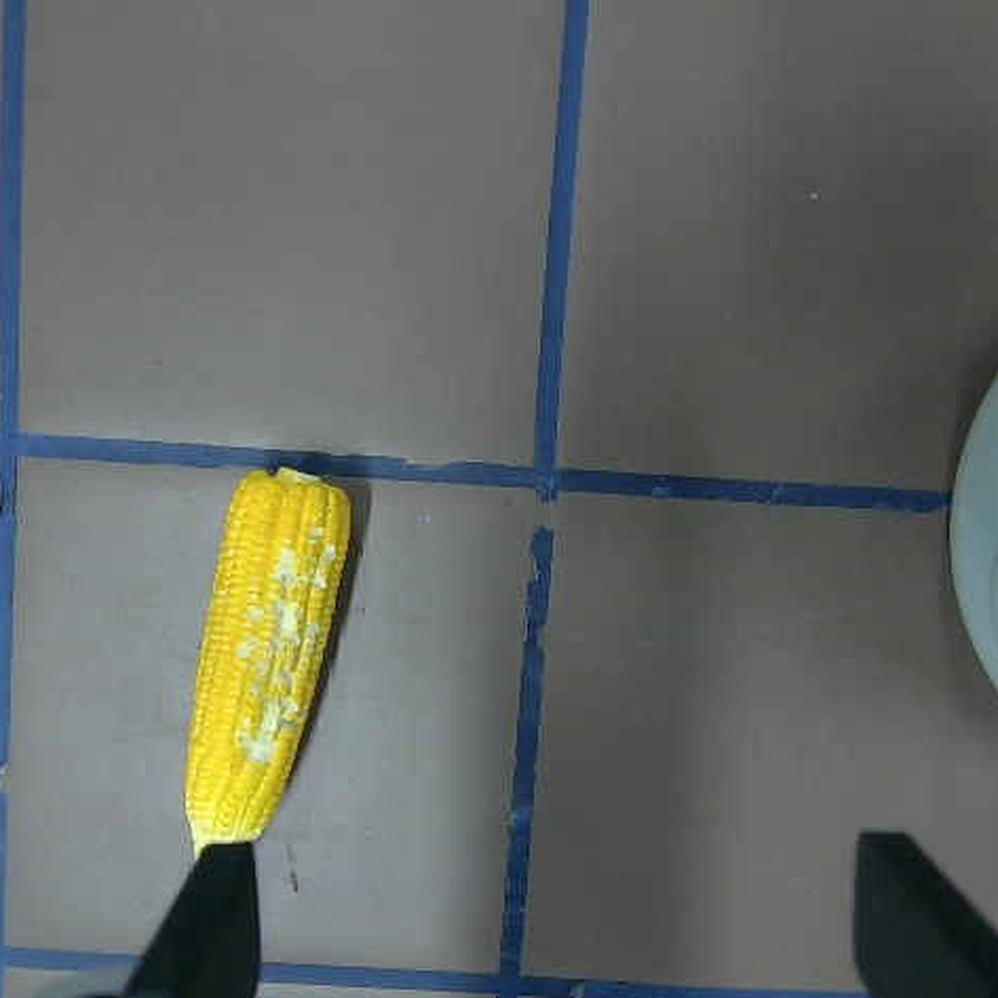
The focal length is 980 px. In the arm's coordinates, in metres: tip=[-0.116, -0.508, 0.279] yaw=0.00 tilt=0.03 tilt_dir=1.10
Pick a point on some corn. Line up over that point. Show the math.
Corn: at (285, 536)
Spot straight below the gripper: (492, 586)
Offset right in the image ≈ -0.084 m
Offset up in the image ≈ 0.028 m
Image right, in the arm's axes = (cos(yaw), sin(yaw)) = (cos(0.00), sin(0.00)) = (1.000, 0.000)
Image up, in the arm's axes = (-sin(yaw), cos(yaw)) = (0.000, 1.000)
Move = offset right × image right + offset up × image up = -0.084 × (1.000, 0.000) + 0.028 × (0.000, 1.000) = (-0.084, 0.028) m
Target = tip + move = (-0.116, -0.508) + (-0.084, 0.028) = (-0.200, -0.480) m
Length of the move = √((-0.084)² + 0.028²) = 0.089 m
Lined up to begin with (within 0.02 m)? 0.089 ≥ 0.02, so no
